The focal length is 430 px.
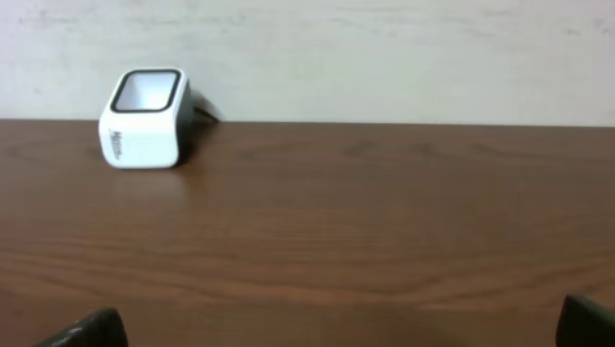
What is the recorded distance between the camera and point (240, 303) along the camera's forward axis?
321 mm

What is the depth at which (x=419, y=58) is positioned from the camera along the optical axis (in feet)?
1.809

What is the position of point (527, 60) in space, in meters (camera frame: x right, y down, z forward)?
(0.286, -0.146, 0.536)

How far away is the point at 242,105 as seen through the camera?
0.614 meters

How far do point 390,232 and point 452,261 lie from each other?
0.203 feet

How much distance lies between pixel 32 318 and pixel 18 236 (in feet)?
0.398

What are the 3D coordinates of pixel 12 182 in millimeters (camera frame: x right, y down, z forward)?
(-331, 11, 495)

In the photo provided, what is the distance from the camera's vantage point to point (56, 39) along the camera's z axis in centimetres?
59.9

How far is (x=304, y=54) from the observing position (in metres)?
0.567

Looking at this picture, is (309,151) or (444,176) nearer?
(444,176)

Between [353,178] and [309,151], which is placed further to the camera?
[309,151]

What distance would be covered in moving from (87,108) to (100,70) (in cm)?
6.7

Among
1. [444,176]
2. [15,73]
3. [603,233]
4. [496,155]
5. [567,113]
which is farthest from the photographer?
[15,73]

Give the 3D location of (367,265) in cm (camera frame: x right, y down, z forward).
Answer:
(5.0, 7.6, 34.8)

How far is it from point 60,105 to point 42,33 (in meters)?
0.102

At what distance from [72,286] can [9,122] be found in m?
0.428

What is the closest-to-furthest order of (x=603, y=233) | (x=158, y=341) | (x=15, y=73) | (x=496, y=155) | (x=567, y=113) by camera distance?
(x=158, y=341) → (x=603, y=233) → (x=496, y=155) → (x=567, y=113) → (x=15, y=73)

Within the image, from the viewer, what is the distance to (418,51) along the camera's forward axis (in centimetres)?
54.7

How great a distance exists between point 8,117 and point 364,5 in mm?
554

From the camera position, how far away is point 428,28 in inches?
20.96

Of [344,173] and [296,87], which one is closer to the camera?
[344,173]

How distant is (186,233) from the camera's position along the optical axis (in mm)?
400

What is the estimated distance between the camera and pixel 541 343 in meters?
0.271
